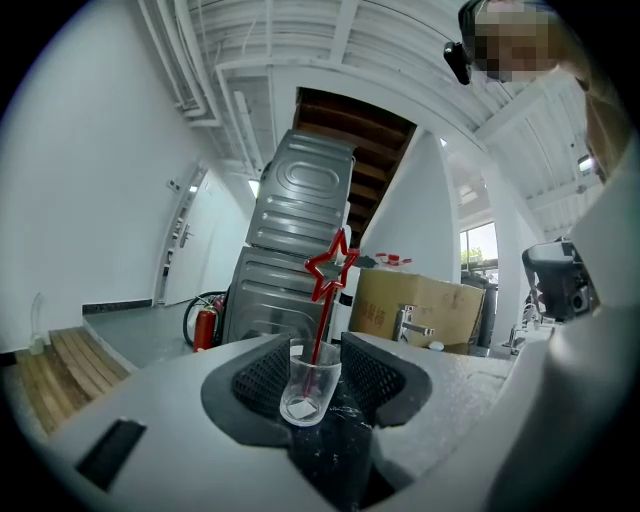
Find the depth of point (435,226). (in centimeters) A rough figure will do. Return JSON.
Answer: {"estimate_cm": 105}
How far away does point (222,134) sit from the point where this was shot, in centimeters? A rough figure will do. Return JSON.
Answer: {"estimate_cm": 155}
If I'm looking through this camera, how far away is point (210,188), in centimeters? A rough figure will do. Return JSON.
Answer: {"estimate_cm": 189}
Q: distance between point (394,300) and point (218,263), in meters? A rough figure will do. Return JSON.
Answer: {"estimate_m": 3.08}
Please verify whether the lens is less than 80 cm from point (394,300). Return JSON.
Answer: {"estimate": true}
